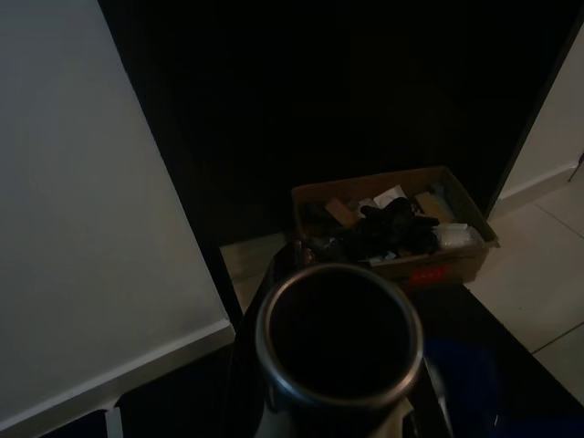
How far off is the surface at (208, 261) from the surface at (142, 232)?
(A) 0.196 m
(B) 0.092 m
(C) 0.135 m
(D) 0.063 m
=> C
Estimate the true distance between the surface at (114, 378) and the surface at (77, 418).
(A) 0.254 m
(B) 0.133 m
=> B
Say whether the surface at (162, 129) is located less than 0.7 m from the camera that shot this.
(A) Yes
(B) No
=> A
Tell me: the surface at (142, 232) or the surface at (114, 378), which is nearer the camera?
(A) the surface at (114, 378)
(B) the surface at (142, 232)
=> B
Between the surface at (208, 261) and the surface at (113, 369), what's closest to the camera?
(A) the surface at (208, 261)
(B) the surface at (113, 369)
=> A
Compute the depth of the surface at (100, 195) in camera coordinates.
(A) 0.503 m
(B) 0.937 m
(C) 0.270 m
=> A
